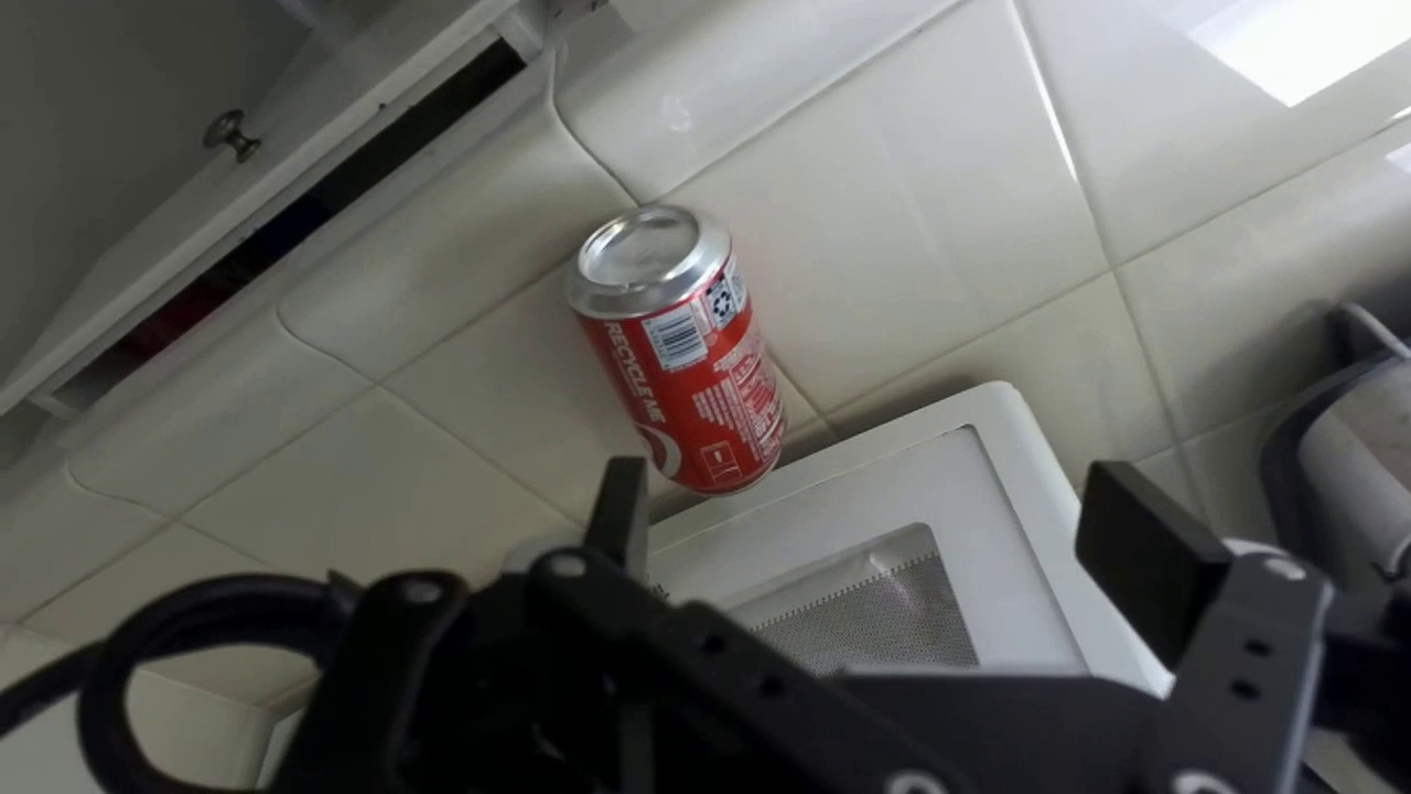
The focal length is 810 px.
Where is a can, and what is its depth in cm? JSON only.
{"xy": [696, 375], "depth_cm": 29.6}
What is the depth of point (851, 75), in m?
0.292
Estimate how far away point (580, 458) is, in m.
0.423
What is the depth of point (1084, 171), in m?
0.333
